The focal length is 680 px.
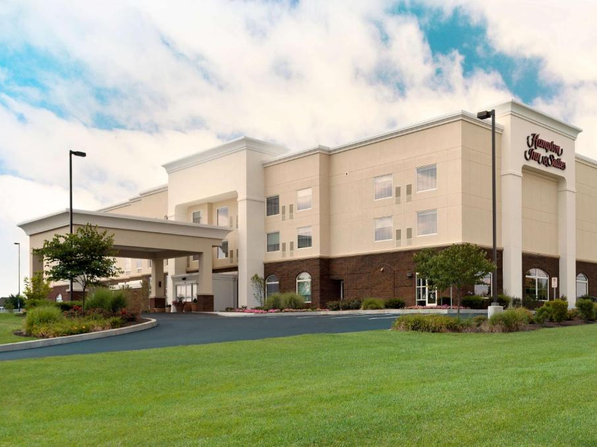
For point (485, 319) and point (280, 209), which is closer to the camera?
point (485, 319)

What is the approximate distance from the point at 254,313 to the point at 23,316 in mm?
12852

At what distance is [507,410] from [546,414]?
18.8 inches

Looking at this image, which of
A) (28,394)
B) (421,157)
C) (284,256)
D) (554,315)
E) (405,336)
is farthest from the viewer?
(284,256)

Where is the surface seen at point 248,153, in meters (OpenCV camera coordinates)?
(-3.70, -5.14, 49.60)

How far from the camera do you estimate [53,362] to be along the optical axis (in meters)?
15.8

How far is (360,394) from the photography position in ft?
33.1

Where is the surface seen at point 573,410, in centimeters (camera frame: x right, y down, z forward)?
(350, 238, 857)

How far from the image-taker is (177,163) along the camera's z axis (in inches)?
2204

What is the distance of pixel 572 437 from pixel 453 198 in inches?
1300

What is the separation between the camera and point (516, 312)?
71.6ft

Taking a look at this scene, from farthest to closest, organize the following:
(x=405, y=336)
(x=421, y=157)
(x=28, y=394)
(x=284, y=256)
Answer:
(x=284, y=256) → (x=421, y=157) → (x=405, y=336) → (x=28, y=394)

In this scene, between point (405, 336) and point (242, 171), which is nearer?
point (405, 336)

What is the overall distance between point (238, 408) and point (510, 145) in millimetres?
35931

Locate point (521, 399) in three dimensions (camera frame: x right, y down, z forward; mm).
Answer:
(3042, 2406, 9204)

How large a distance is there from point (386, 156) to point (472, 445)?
121 ft

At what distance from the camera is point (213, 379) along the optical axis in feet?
41.0

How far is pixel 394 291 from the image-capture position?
4210cm

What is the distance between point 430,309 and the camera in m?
37.6

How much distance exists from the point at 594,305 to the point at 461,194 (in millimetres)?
13965

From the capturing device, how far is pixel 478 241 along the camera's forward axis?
40.3 meters

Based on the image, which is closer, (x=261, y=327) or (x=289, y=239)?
(x=261, y=327)

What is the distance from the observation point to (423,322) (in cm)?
2159
